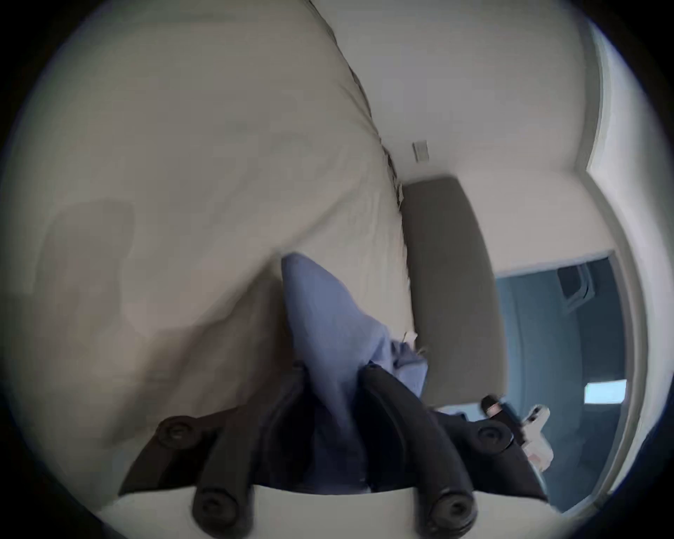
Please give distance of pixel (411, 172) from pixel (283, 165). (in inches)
Approx. 59.3 inches

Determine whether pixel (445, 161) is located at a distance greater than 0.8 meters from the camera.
Yes

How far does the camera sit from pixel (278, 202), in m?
Approx. 0.143 meters

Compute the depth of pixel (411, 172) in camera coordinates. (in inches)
Approx. 53.2 inches

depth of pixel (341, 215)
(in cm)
Approx. 25.4 centimeters

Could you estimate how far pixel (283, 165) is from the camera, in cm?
Approx. 15.1 centimeters

